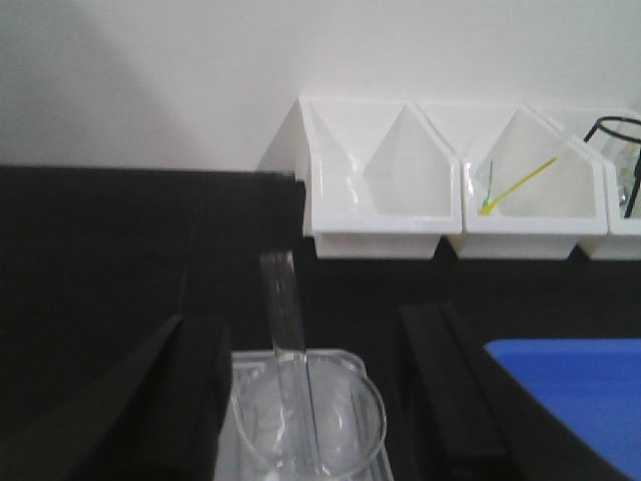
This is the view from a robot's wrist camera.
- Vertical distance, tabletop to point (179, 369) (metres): 0.250
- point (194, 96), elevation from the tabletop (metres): 0.103
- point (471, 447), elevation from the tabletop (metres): 0.261
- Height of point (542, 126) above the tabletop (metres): 0.107
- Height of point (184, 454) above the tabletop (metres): 0.255
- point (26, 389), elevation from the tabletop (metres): 0.000
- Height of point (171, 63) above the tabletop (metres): 0.143
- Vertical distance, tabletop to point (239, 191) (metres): 0.000
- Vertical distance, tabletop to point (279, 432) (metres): 0.099
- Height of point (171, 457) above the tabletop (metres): 0.256
